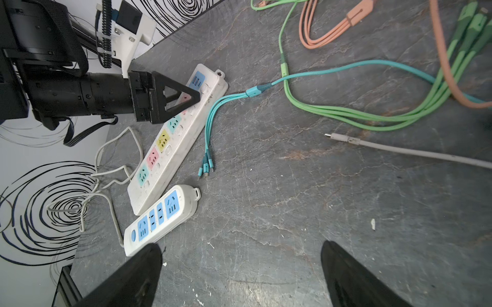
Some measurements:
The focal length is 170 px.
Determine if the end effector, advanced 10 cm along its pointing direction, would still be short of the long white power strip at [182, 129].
Yes
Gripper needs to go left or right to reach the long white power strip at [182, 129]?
Left
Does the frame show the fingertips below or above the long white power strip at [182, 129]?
Below
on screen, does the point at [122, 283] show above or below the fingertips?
Below
